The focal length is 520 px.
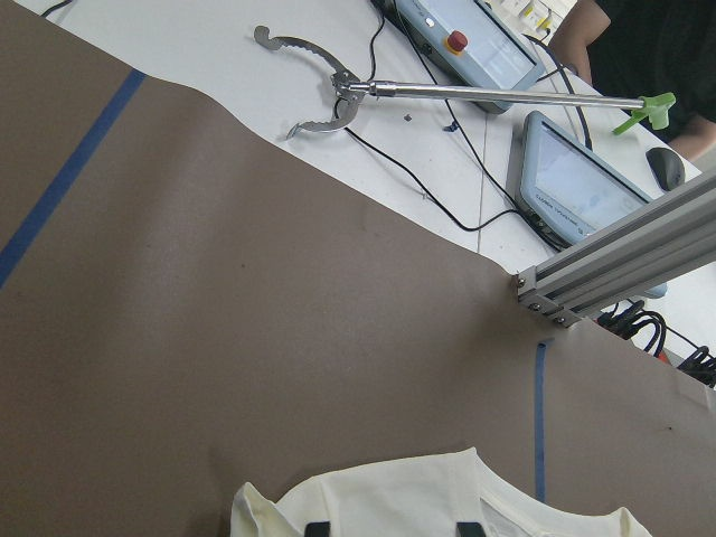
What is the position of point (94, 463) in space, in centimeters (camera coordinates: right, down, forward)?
(-13.3, 9.7, 26.1)

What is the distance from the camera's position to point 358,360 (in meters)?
0.369

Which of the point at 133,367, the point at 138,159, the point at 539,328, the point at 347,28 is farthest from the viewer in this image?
the point at 347,28

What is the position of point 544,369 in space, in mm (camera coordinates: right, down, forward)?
(166, 88, 464)

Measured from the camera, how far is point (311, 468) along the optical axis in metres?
0.318

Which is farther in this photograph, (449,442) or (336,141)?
(336,141)

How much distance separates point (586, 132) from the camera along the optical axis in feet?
3.027

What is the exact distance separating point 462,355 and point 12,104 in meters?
0.358

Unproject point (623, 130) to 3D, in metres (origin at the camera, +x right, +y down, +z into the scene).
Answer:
(0.519, -0.277, 1.018)

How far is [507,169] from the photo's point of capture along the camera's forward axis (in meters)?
0.767

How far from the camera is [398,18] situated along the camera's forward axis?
0.748m

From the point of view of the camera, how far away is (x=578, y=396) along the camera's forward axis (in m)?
0.473

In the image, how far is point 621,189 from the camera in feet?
2.841

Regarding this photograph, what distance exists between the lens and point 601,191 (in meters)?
0.830

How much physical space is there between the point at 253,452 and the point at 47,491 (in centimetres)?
10.4

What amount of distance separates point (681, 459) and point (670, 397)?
64 millimetres

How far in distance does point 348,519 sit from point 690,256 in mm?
309

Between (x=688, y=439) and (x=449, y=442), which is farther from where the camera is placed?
(x=688, y=439)

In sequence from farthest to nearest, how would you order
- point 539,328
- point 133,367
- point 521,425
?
point 539,328 → point 521,425 → point 133,367

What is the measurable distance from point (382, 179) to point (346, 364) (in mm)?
312

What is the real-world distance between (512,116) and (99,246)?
71.2 cm

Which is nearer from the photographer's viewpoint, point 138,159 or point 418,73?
point 138,159

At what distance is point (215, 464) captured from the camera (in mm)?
291
